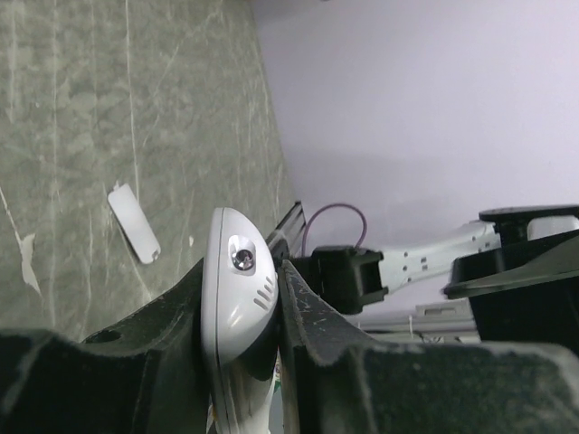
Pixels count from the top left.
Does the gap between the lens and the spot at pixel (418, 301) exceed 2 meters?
no
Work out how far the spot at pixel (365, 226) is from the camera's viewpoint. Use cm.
It's about 76.7 centimeters away.
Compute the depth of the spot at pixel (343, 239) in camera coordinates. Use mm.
Approximately 836 millimeters.
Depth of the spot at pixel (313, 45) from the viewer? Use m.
The depth is 0.724 meters.
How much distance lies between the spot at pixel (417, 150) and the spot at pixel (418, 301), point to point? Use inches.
Straight line: 12.9 inches.
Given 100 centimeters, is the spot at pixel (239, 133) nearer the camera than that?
yes
